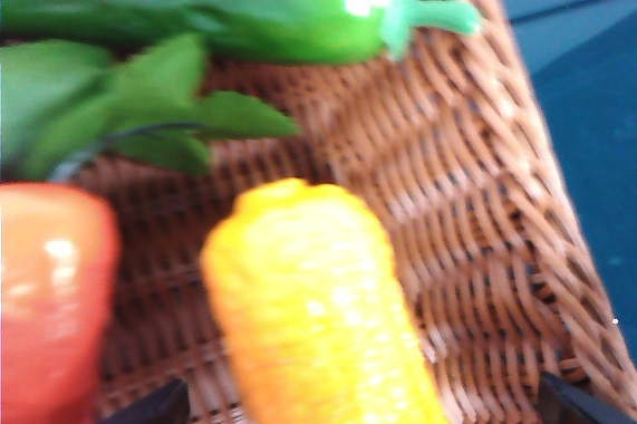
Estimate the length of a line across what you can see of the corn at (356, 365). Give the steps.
Real span: about 4.6 cm
Edge pixels: (243, 404), (421, 344)
Apparent span = sqrt((421 - 243)^2 + (404 - 344)^2) = 188 px
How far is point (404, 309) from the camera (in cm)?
12.7
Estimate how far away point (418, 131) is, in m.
0.14
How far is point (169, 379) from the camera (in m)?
0.15
